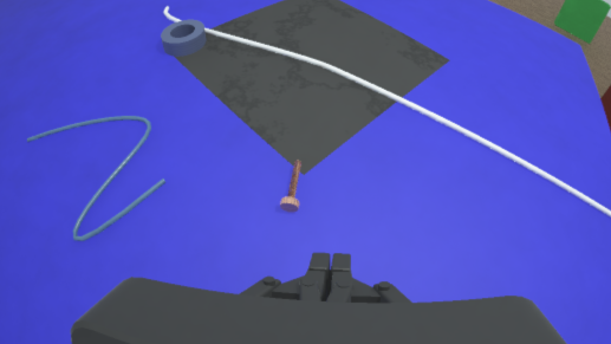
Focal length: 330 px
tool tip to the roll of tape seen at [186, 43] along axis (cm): 21.4
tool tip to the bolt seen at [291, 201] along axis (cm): 9.3
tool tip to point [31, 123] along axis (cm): 11.1
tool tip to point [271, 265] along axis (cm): 6.7
